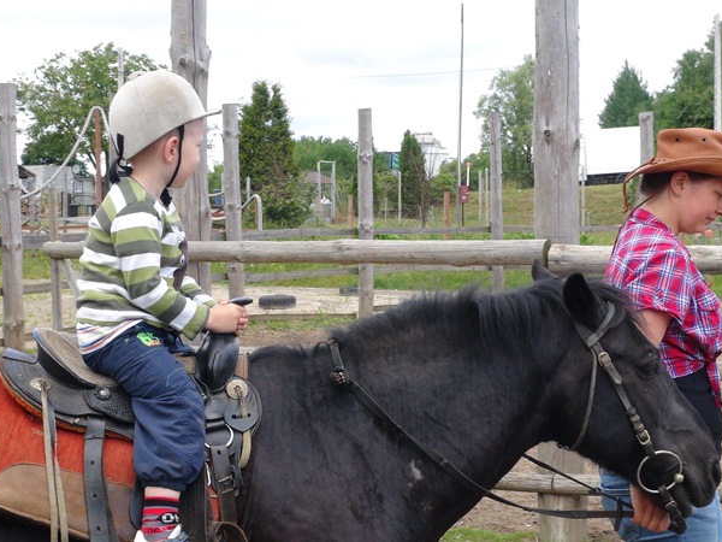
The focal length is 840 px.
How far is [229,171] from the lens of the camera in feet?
36.2

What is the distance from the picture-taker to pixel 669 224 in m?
2.66

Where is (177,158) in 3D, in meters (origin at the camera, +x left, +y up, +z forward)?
(0.52, 0.32, 2.41)

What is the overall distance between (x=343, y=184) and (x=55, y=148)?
14.8 metres

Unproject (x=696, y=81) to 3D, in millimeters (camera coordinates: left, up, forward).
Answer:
(-18352, 10388, 45096)

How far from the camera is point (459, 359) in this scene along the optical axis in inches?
95.6

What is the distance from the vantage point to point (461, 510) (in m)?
2.46

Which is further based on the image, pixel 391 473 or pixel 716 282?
pixel 716 282

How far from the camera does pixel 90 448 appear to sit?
7.12 feet

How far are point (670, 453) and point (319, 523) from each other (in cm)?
98

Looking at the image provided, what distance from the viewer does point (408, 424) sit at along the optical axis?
7.79 feet

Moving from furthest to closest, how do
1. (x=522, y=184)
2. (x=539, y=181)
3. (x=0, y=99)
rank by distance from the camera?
(x=522, y=184), (x=0, y=99), (x=539, y=181)

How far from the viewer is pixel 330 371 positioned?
7.85ft

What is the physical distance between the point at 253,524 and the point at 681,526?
1.26 m

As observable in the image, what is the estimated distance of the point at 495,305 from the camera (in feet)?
7.93

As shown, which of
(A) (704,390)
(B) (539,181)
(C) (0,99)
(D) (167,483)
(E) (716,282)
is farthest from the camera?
(E) (716,282)

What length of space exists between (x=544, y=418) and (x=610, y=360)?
27 centimetres

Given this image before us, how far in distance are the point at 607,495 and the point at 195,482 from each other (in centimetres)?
137

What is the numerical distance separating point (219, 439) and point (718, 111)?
1184 inches

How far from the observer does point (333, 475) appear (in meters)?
2.25

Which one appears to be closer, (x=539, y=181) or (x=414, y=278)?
(x=539, y=181)

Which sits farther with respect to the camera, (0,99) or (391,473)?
(0,99)

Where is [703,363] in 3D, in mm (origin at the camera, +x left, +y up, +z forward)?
(-1085, -292, 2609)
